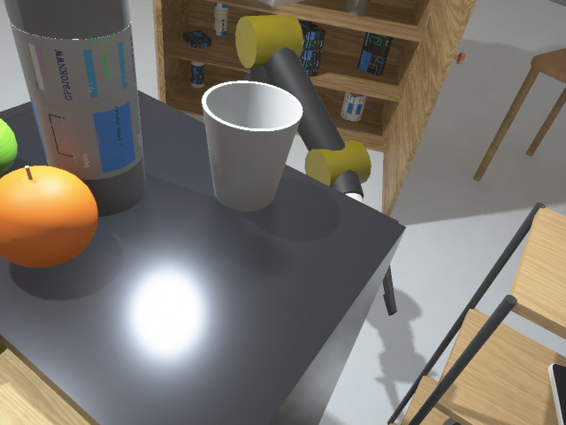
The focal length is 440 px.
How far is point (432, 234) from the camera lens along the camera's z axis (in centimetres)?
136.3

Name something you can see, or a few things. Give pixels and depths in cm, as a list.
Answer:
- cup [248,150]: 34.5 cm

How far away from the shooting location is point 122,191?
36.6 centimetres

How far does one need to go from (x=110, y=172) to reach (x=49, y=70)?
8.8 cm

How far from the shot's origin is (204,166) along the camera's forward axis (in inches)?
17.47

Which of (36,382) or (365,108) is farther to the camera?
(365,108)

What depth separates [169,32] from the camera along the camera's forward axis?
160.4 cm

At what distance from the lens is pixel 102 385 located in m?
0.266

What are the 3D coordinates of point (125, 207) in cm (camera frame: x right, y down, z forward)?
(-13.6, -0.4, 37.8)

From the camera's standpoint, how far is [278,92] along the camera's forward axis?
38.8 cm

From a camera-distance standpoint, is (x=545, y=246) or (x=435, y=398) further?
(x=435, y=398)

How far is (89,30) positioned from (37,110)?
78 millimetres

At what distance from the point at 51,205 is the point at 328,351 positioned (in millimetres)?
230

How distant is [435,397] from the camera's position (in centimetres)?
50.8

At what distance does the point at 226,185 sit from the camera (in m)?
0.381

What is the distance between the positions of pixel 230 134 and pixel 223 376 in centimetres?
17.4

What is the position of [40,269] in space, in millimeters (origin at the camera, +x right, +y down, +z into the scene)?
(-179, 42, 323)

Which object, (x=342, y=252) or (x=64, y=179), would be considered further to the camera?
(x=342, y=252)
